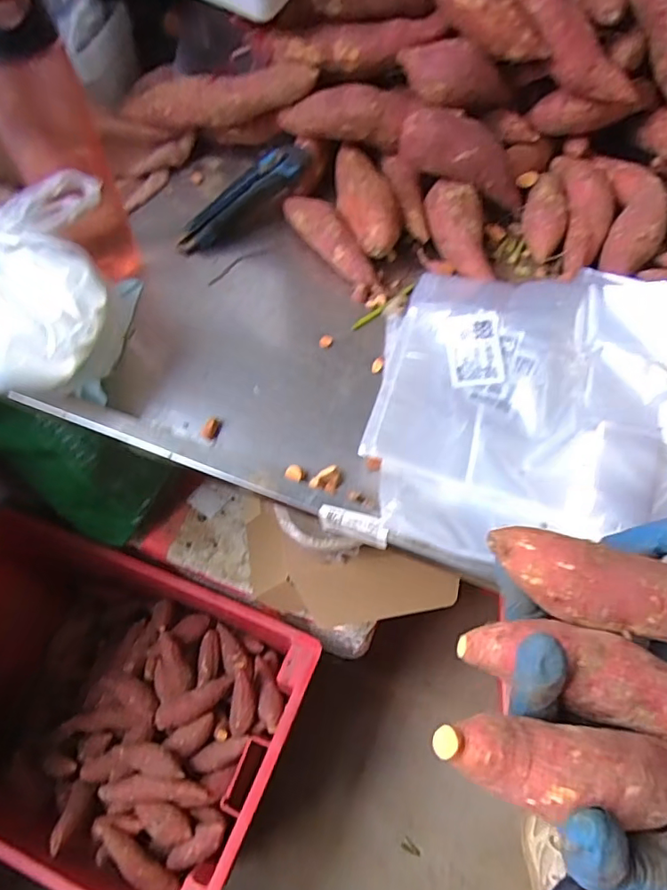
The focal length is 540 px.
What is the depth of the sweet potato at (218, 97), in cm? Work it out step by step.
Endpoints: (120, 111), (314, 87)
True size ≈ 20.2 cm
Size in the image = √((314 − 120)² + (111 − 87)²) = 195 px
Distance = focal length × true size / size in the image = 540 × 20.2 / 195 = 55.9 cm
